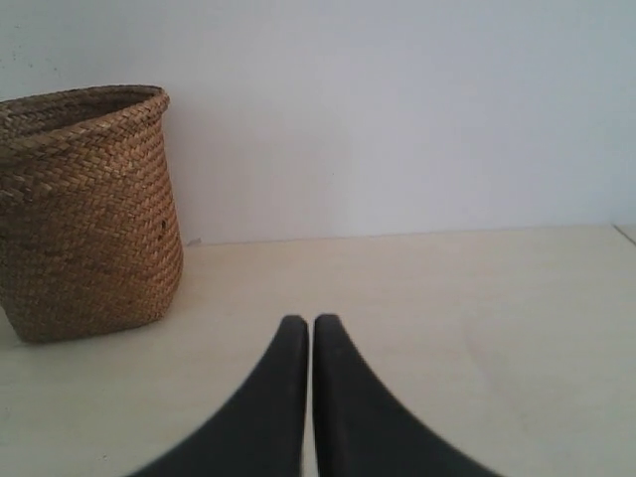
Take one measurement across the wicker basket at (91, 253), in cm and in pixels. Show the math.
Physical span ≈ 30.4 cm
Edge pixels: (74, 91), (96, 334)
Span in the image = √((96 − 74)² + (334 − 91)²) = 244 px
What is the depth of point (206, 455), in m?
0.06
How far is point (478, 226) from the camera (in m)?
0.68
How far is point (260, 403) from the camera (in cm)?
7.7
